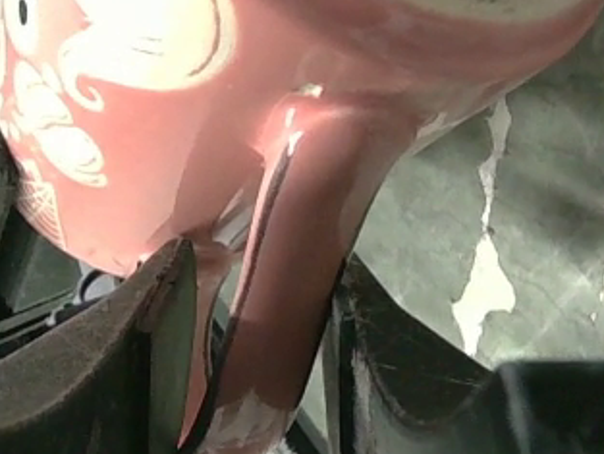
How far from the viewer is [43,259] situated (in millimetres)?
192

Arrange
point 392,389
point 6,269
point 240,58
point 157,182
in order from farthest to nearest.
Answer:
point 6,269, point 157,182, point 240,58, point 392,389

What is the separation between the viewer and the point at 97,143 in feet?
0.421

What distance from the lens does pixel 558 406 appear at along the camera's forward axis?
34mm

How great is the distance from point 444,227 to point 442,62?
10.9 cm

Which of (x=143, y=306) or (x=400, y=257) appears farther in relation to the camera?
(x=400, y=257)

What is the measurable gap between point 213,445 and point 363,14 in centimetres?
7.8

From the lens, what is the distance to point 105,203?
0.460 ft

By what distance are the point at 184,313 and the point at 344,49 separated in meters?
0.058

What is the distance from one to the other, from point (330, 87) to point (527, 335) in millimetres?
105

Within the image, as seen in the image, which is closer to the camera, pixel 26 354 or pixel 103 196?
pixel 26 354

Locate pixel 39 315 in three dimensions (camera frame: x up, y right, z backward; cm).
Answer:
(-2.5, -7.5, -21.8)

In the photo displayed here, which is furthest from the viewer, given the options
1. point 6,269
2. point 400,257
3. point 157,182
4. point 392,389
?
point 400,257

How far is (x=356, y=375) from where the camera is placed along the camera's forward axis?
9.2 centimetres

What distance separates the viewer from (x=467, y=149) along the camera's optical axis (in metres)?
0.179

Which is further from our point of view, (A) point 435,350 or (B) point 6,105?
(B) point 6,105

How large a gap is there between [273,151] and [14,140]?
68 millimetres

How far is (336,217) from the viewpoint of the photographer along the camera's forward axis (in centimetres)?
11.1

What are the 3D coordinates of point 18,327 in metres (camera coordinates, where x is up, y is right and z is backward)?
(-0.029, -0.081, -0.218)

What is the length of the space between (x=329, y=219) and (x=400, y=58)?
0.094 feet

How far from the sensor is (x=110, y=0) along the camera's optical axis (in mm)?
102

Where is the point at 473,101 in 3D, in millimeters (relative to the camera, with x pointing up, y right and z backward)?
(17, 23, -103)

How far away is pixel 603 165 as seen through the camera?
0.475 feet
